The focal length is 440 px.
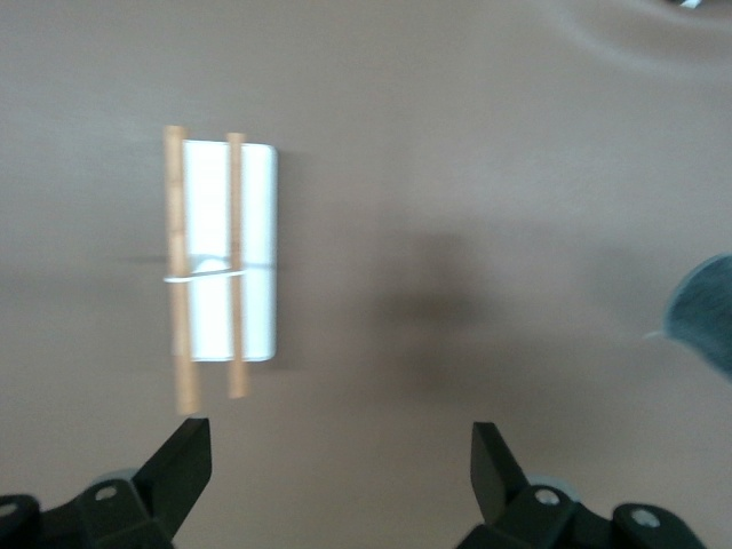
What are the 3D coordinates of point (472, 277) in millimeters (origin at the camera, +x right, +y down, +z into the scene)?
(125, -3, 539)

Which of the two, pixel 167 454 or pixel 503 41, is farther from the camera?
pixel 503 41

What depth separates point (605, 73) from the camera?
514mm

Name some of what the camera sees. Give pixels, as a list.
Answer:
- rack [217,263]

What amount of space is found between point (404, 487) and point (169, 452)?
516 millimetres

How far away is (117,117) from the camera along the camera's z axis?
1.463ft

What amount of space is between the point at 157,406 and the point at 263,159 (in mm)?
308

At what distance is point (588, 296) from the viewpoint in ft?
1.868

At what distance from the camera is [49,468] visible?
0.503 metres

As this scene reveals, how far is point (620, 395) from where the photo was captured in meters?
0.607

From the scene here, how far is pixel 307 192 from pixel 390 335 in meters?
0.195

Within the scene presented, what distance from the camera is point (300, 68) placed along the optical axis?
1.522ft

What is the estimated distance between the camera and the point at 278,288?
0.505 m

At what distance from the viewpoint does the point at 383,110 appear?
48.5 centimetres

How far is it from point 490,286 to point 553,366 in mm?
145

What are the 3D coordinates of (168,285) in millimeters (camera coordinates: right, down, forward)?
(-221, 7, 485)

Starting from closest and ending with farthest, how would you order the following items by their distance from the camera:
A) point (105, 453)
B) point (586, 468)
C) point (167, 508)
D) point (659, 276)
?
1. point (167, 508)
2. point (105, 453)
3. point (659, 276)
4. point (586, 468)

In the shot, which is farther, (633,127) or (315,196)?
(633,127)
